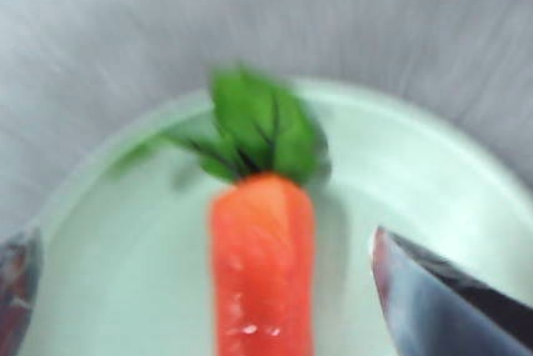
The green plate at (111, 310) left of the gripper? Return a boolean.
True
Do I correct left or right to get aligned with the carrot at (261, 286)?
Going by the photo, right.
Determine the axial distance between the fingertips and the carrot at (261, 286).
I'd say 1.5 inches.
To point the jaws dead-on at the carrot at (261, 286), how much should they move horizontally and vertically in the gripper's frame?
To center the carrot at (261, 286) on the tool axis, the gripper moves 0.7 inches right and 1.6 inches down.
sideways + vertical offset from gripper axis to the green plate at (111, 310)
The gripper should go 1.6 inches left and 3.0 inches down.
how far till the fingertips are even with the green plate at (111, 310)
2.8 inches along the approach axis.
